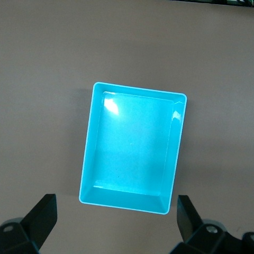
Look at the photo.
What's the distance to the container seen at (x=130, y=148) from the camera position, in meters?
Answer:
About 0.633 m
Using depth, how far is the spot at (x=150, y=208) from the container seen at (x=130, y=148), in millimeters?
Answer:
About 185 mm
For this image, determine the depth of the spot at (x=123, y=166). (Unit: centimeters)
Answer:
About 63.6 cm
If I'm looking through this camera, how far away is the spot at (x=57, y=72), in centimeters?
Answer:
About 62.4 cm
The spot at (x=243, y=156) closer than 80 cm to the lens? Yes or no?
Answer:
Yes
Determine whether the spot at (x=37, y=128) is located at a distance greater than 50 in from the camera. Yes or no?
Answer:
No
